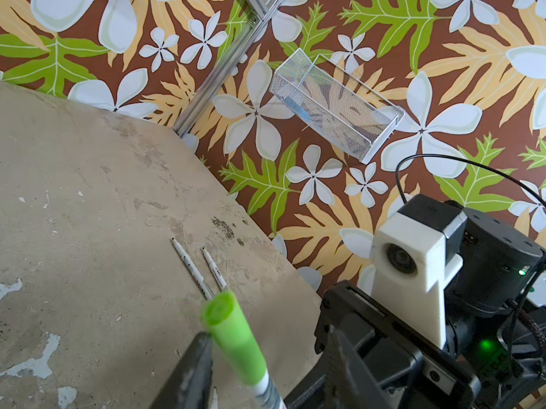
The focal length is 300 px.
[INFO] gripper line to the cap at (234, 335), vertical (wrist cam): 7 mm up.
[INFO] left/right shift for the cap at (234, 335): 10 mm left.
[INFO] viewer distance to the cap at (234, 335): 92 mm.
